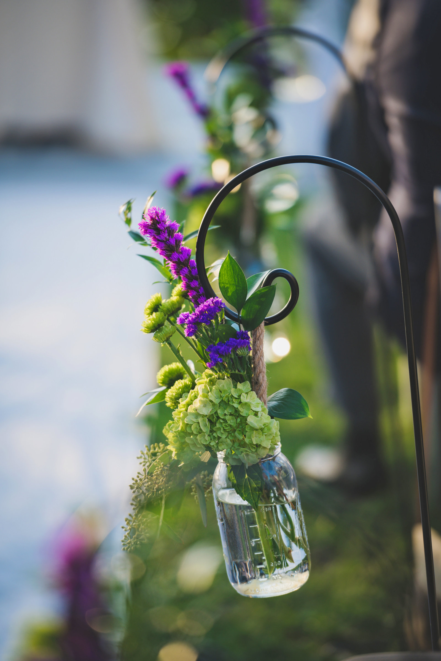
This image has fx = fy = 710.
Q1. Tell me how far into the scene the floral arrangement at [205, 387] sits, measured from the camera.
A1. 77.6 centimeters

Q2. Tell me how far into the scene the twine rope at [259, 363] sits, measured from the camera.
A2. 79.8 centimeters

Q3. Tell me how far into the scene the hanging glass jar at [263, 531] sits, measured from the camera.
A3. 80.5 centimeters

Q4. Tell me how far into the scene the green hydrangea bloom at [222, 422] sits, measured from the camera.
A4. 76.1 centimeters

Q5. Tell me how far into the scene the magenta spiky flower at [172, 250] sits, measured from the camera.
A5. 77.4 centimeters

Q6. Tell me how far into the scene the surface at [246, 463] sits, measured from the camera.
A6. 77.9 centimeters

